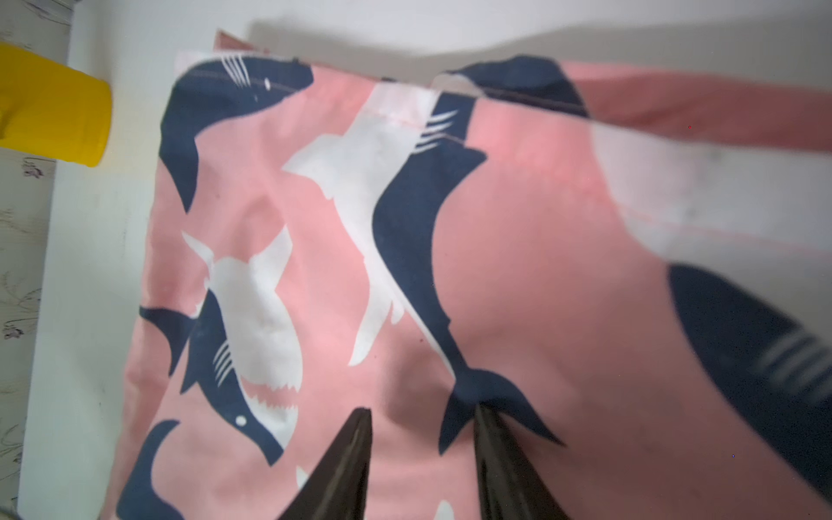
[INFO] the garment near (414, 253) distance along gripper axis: 2 cm
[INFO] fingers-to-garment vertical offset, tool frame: 5 cm up
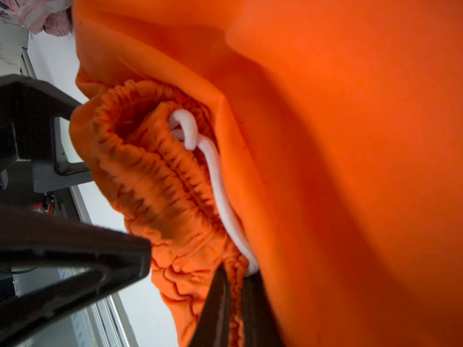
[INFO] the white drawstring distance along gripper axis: 2 cm
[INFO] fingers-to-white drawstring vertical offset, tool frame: 6 cm up
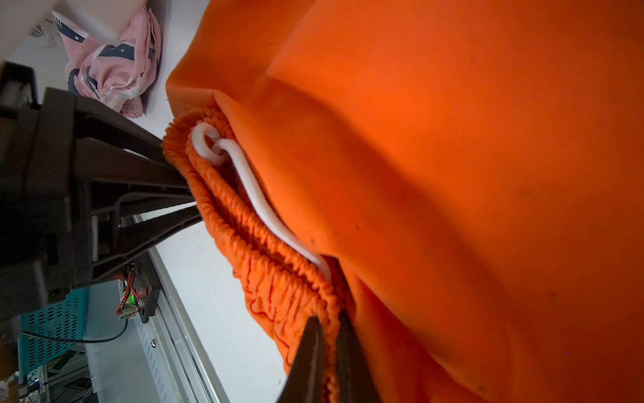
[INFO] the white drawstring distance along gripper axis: 4 cm
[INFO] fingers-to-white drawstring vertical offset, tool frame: 7 cm up
